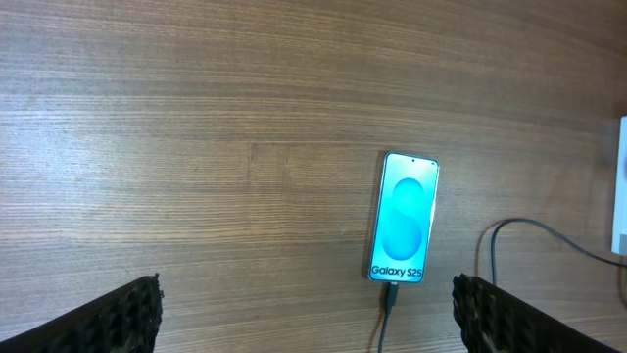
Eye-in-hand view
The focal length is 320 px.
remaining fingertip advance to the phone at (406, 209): 24.1 cm
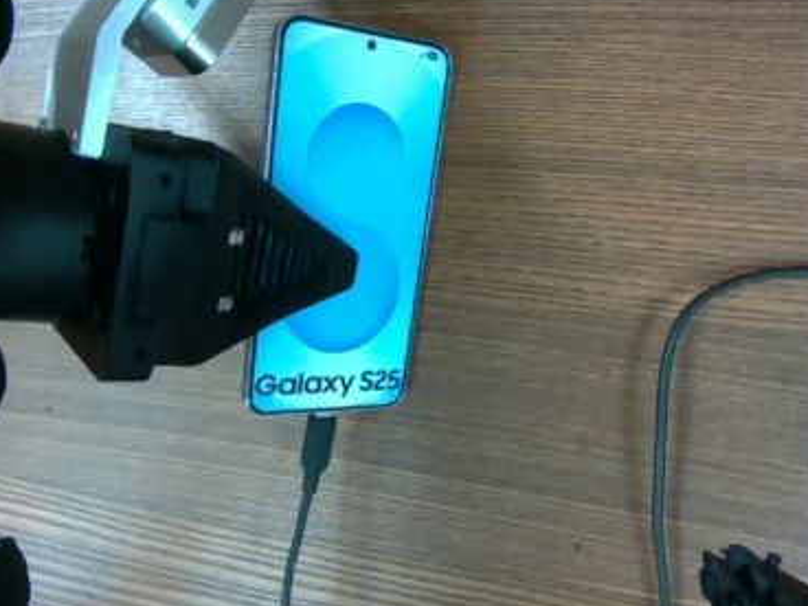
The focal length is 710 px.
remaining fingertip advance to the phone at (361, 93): 19.9 cm
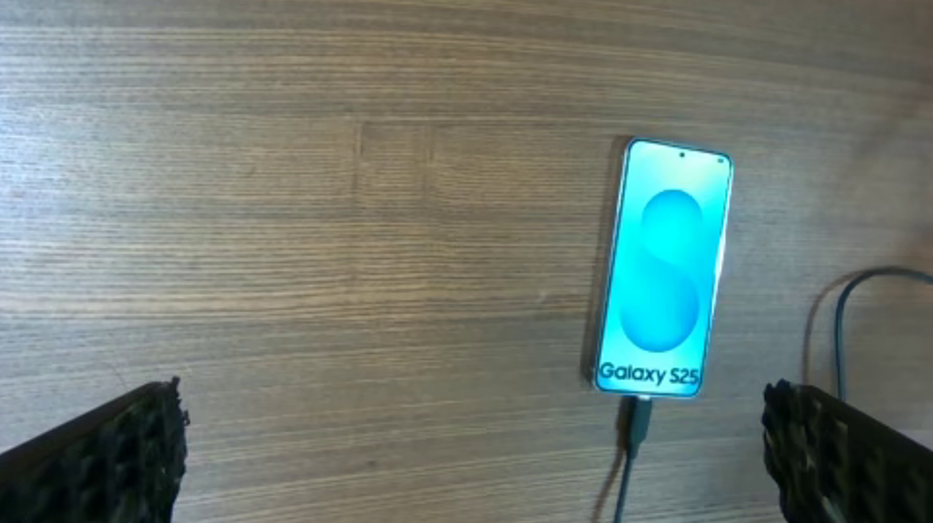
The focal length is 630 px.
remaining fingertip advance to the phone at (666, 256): 24.0 cm
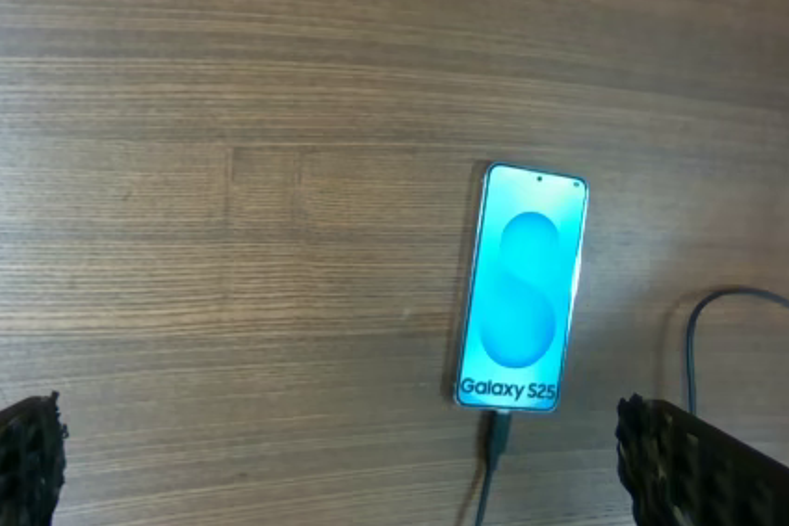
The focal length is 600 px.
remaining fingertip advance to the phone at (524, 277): 24.0 cm
